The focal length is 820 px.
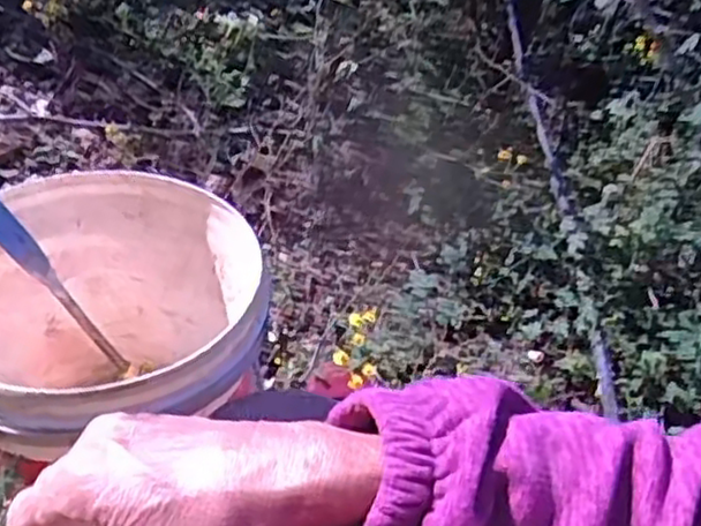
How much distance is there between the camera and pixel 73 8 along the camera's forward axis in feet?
3.828

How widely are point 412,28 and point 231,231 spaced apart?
0.491 metres

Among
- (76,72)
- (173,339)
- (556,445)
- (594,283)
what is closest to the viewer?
(556,445)

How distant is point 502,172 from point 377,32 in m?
0.249

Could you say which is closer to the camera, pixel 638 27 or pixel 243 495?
pixel 243 495

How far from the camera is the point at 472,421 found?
1.080ft

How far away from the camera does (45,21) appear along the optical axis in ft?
3.819

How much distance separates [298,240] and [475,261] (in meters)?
0.230

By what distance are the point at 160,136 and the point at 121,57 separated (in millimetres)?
178

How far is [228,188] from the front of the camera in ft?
3.516

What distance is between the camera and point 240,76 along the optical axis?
112.3 cm

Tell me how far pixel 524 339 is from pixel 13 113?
724 millimetres

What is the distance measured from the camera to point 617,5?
1383 millimetres

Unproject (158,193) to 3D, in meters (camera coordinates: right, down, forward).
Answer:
(-0.167, -0.061, 0.708)

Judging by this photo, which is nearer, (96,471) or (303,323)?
(96,471)

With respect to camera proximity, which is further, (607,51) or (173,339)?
(607,51)

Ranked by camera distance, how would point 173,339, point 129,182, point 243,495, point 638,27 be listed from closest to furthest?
point 243,495 < point 129,182 < point 173,339 < point 638,27

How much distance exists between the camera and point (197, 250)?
2.433 feet

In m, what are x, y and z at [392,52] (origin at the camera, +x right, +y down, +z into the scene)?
(0.054, -0.271, 1.062)

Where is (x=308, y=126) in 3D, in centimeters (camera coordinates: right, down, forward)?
(-5.5, -17.9, 107.5)

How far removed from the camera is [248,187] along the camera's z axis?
1.065 meters

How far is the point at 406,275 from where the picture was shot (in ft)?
3.520

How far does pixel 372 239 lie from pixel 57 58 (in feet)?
1.789
